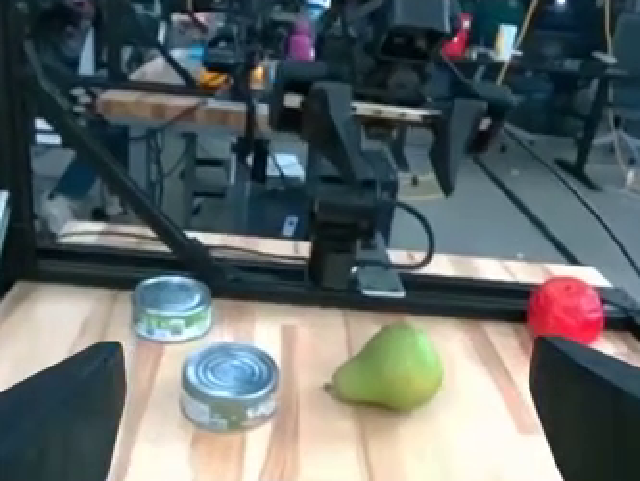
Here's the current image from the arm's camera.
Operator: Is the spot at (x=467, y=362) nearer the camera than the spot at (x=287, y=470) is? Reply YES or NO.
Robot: NO
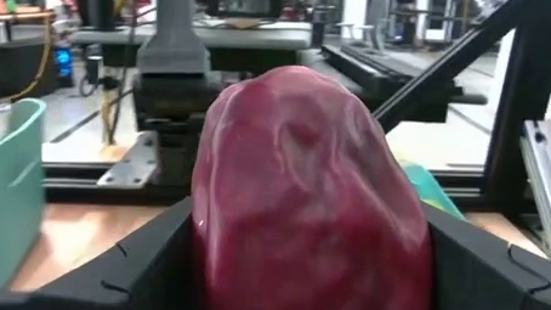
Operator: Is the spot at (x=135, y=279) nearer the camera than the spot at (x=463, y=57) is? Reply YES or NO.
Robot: YES
